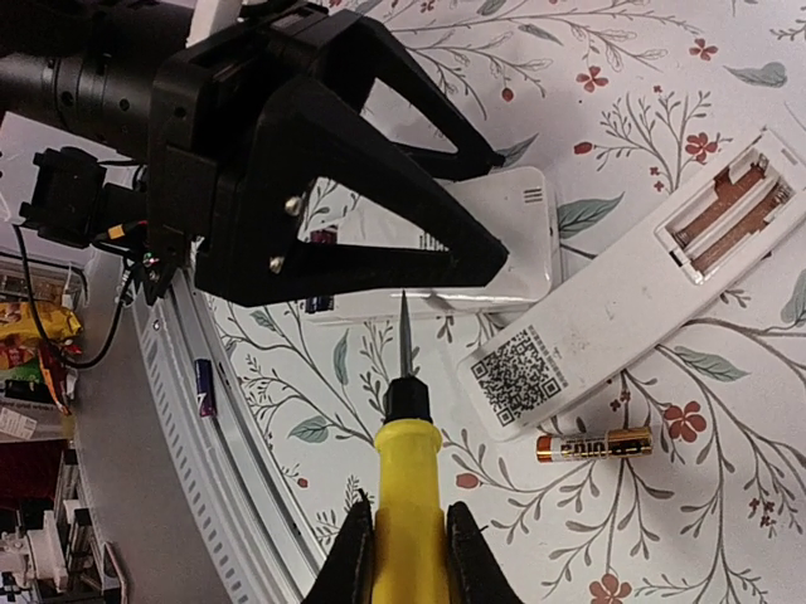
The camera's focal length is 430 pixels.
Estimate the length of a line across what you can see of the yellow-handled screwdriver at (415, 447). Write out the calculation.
Real size ≈ 1.7 cm
Endpoints: (377, 447), (440, 447)
Apparent size = 440 - 377 = 63 px
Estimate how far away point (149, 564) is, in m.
0.340
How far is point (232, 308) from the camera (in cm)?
28.8
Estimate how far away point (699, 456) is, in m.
0.120
